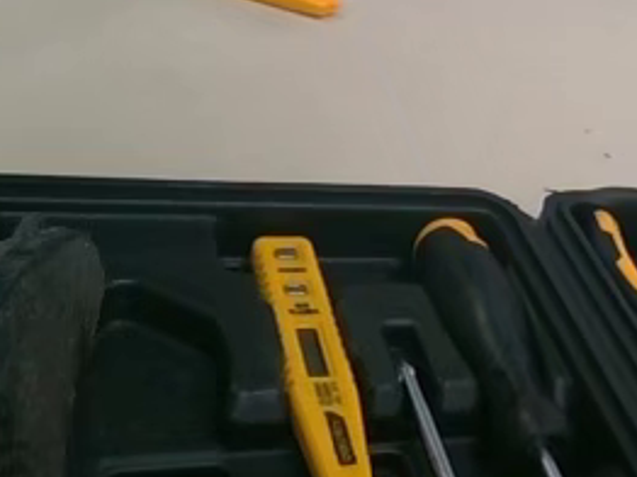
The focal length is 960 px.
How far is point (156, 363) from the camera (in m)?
0.24
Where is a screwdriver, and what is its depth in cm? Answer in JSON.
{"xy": [319, 385], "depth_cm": 23.6}
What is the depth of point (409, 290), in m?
0.27
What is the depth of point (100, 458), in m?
0.22
